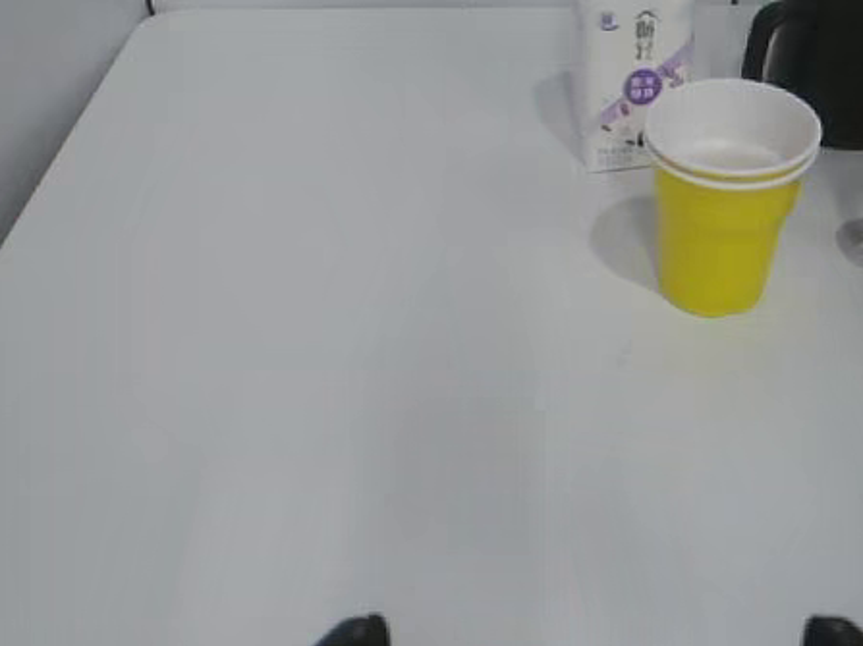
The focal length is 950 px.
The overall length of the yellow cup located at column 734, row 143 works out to 9.9 centimeters.
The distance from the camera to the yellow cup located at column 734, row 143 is 42.3 centimeters.
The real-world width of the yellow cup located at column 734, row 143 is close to 5.8 centimeters.
